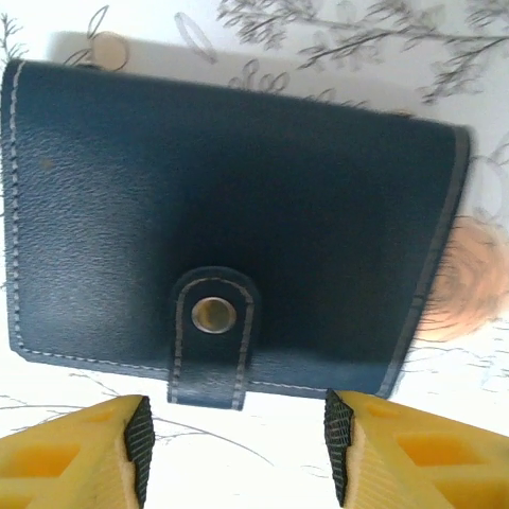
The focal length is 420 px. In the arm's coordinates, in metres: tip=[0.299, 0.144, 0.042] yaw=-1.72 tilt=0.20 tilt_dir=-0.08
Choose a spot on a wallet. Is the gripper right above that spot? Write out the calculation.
Wallet: at (223, 243)
Spot straight below the gripper: (239, 383)
Offset right in the picture ≈ -0.003 m
Offset up in the picture ≈ 0.037 m
Picture right, in the arm's axes = (cos(yaw), sin(yaw)) = (cos(-1.72), sin(-1.72)) = (-0.149, -0.989)
Picture up, in the arm's axes = (-sin(yaw), cos(yaw)) = (0.989, -0.149)
Move = offset right · picture right + offset up · picture up = -0.003 · (-0.149, -0.989) + 0.037 · (0.989, -0.149) = (0.037, -0.003) m
Target = tip + move = (0.299, 0.144) + (0.037, -0.003) = (0.336, 0.141) m
Length of the move = √(0.037² + (-0.003)²) = 0.037 m
Lined up (within 0.02 m)? 0.037 ≥ 0.02, so no
